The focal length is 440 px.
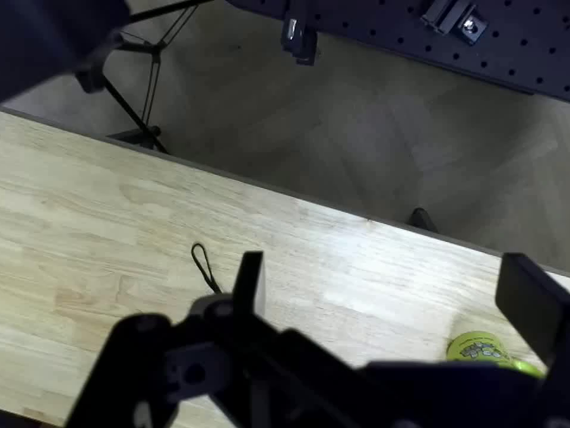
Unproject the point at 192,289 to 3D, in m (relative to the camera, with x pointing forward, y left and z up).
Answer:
(0.654, 0.138, -0.112)

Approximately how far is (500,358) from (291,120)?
0.876 metres

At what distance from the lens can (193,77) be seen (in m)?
1.269

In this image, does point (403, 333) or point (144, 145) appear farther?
point (144, 145)

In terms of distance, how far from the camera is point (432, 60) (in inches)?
17.99

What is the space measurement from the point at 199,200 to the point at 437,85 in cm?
84.5

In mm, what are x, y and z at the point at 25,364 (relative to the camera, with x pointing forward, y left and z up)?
(738, 429, -249)

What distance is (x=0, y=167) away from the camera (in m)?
0.634

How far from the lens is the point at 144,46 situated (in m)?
1.187

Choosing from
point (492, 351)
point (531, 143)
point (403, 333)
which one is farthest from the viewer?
point (531, 143)

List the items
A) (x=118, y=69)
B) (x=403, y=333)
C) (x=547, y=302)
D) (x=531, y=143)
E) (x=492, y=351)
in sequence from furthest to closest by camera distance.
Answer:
(x=118, y=69) → (x=531, y=143) → (x=403, y=333) → (x=492, y=351) → (x=547, y=302)

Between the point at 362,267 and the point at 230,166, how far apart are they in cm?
78.7

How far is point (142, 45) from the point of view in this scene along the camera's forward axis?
118.6cm

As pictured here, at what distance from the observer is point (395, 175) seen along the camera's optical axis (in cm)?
125.4

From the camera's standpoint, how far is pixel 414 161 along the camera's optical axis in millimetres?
1235

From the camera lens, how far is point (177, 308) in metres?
0.668

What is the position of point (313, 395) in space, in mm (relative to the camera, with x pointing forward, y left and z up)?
(80, -5, -33)

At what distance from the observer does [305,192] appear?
130.2 centimetres

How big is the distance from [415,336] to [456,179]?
72.7 cm

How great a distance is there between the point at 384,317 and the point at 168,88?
96.3 cm

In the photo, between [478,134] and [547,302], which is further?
[478,134]

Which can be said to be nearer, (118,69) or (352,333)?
(352,333)

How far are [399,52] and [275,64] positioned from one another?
2.692 ft
